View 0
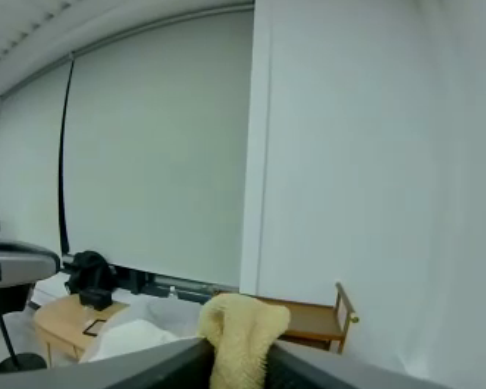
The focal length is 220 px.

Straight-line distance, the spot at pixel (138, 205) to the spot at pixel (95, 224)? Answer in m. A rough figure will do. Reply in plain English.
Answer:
Straight-line distance, the spot at pixel (138, 205) to the spot at pixel (95, 224): 0.5 m.
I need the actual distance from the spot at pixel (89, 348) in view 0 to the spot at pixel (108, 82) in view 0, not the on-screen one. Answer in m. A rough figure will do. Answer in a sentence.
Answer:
The distance of the spot at pixel (89, 348) in view 0 from the spot at pixel (108, 82) in view 0 is about 1.9 m.
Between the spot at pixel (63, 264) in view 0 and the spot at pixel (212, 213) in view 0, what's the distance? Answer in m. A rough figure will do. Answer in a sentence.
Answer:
The estimated distance from the spot at pixel (212, 213) in view 0 to the spot at pixel (63, 264) in view 0 is 1.7 m.
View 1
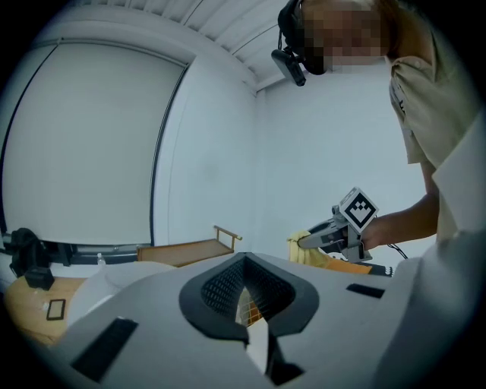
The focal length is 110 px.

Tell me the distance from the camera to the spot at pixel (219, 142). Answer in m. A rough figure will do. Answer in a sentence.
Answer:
The scene depth at the spot at pixel (219, 142) is 1.0 m.
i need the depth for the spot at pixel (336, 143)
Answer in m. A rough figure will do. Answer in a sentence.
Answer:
From where the picture was taken, the spot at pixel (336, 143) is about 0.8 m away.
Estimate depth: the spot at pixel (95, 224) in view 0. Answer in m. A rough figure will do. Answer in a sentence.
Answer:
The spot at pixel (95, 224) in view 0 is at a depth of 1.6 m.
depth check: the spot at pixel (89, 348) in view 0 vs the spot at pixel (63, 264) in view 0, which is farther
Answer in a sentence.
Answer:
Of the spot at pixel (89, 348) in view 0 and the spot at pixel (63, 264) in view 0, the one farther from the camera is the spot at pixel (63, 264) in view 0.
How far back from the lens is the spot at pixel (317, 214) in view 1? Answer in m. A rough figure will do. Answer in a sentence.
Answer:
The spot at pixel (317, 214) in view 1 lies at roughly 1.0 m from the camera.
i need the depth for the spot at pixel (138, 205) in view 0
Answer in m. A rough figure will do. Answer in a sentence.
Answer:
By my estimate, the spot at pixel (138, 205) in view 0 is 1.5 m from the camera.
